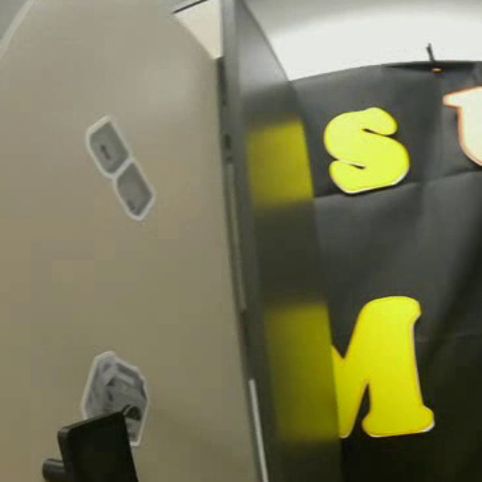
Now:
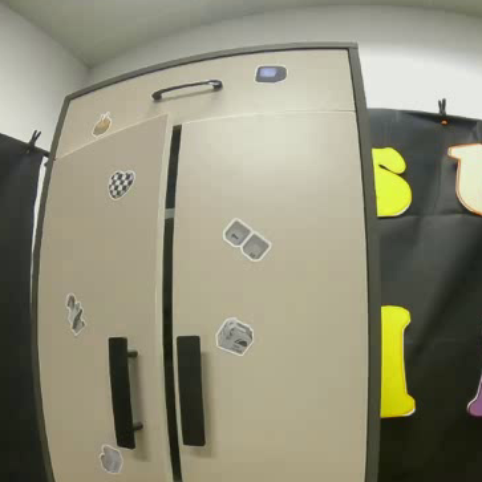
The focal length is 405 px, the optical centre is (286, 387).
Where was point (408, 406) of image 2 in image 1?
[425, 420]
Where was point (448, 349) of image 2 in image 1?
[473, 344]
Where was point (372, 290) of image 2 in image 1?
[239, 296]
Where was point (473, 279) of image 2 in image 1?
out of view
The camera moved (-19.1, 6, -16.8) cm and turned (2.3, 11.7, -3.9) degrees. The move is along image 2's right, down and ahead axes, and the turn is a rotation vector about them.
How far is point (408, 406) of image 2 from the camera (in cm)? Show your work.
In image 1: (425, 420)
Lens distortion: too large to triangulate
Estimated depth ≈ 98.8 cm
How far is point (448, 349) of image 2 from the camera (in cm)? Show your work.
In image 1: (473, 344)
Lens distortion: too large to triangulate
Estimated depth ≈ 96.3 cm
